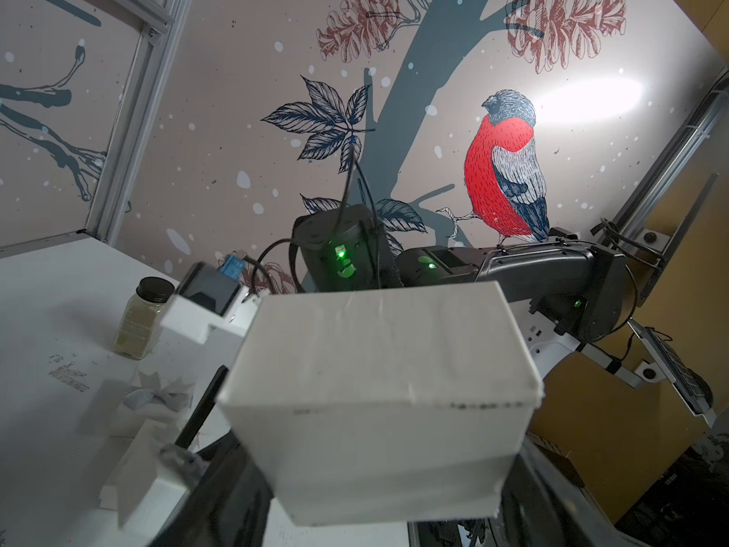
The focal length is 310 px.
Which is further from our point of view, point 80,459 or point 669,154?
point 669,154

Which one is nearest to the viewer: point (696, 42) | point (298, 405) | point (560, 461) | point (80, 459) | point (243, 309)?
point (298, 405)

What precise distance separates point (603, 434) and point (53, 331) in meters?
1.32

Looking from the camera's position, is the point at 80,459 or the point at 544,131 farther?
the point at 544,131

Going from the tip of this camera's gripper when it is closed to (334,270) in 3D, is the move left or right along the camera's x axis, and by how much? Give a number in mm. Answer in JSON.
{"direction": "left", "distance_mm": 29}

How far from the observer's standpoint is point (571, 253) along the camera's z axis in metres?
0.34

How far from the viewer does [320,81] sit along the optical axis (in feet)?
1.99

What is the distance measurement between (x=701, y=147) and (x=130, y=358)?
116.0 centimetres

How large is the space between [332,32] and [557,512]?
2.327 ft

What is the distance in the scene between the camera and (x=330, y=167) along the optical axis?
65.5 cm

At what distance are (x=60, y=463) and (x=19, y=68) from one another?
48.4cm

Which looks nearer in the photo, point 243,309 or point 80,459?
point 243,309

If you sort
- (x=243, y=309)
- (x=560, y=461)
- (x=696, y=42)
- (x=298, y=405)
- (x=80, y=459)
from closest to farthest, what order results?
(x=298, y=405) → (x=243, y=309) → (x=80, y=459) → (x=696, y=42) → (x=560, y=461)

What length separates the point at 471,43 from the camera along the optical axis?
57.5 centimetres

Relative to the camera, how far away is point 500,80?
592 millimetres

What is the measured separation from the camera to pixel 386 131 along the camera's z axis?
62.9cm

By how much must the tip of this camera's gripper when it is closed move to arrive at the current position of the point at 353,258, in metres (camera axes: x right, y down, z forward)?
(-0.015, -0.060, 0.147)

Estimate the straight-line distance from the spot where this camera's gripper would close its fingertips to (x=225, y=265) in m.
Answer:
0.18

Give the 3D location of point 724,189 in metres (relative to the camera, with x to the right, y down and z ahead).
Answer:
(0.856, -0.186, 0.670)

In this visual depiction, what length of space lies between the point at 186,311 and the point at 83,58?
0.57m

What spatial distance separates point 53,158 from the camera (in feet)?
1.80

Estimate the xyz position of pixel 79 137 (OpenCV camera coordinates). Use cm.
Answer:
(-50.3, -22.6, 57.3)

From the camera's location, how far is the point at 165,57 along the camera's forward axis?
600 millimetres

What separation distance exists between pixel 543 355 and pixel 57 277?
739mm

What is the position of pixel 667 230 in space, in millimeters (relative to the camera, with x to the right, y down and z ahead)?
(729, -97, 690)

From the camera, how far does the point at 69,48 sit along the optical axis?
485mm

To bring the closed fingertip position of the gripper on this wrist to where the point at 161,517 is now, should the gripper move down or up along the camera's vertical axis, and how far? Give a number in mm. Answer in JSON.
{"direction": "down", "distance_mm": 76}
